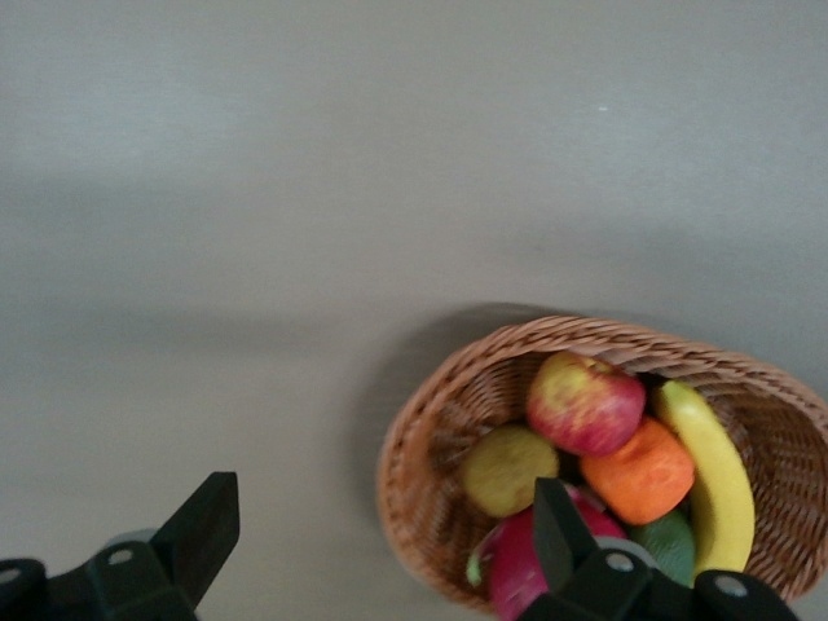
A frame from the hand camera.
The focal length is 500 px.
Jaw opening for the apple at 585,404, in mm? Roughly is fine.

73

